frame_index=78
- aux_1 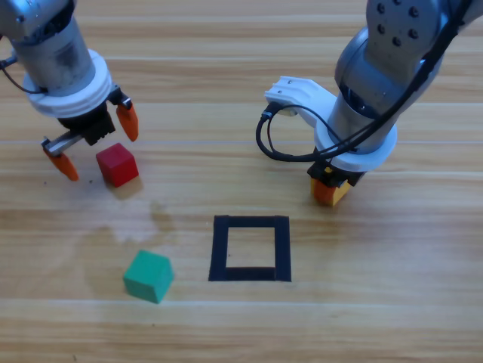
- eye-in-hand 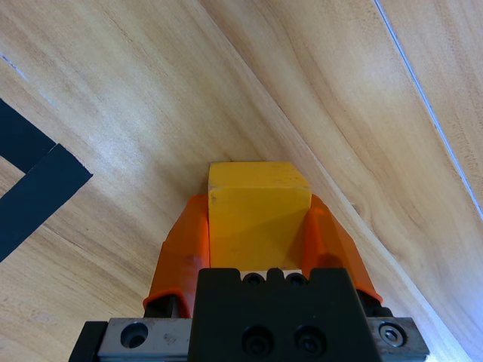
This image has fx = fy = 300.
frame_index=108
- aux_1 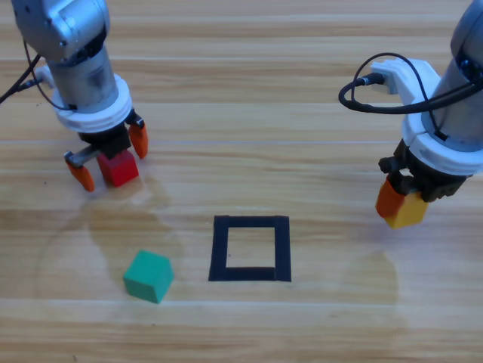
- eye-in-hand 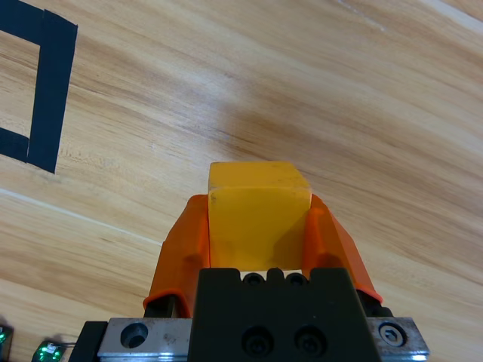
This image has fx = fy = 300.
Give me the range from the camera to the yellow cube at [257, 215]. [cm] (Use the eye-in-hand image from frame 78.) About 12.3 centimetres.
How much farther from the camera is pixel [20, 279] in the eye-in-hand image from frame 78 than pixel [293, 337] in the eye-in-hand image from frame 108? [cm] 8.2 centimetres.
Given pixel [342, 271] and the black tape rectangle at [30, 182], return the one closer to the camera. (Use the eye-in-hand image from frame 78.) Pixel [342, 271].
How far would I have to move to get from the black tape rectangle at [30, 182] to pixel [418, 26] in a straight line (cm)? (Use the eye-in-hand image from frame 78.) About 20.0 centimetres.
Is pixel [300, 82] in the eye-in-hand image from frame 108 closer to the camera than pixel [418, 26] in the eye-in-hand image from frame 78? No.
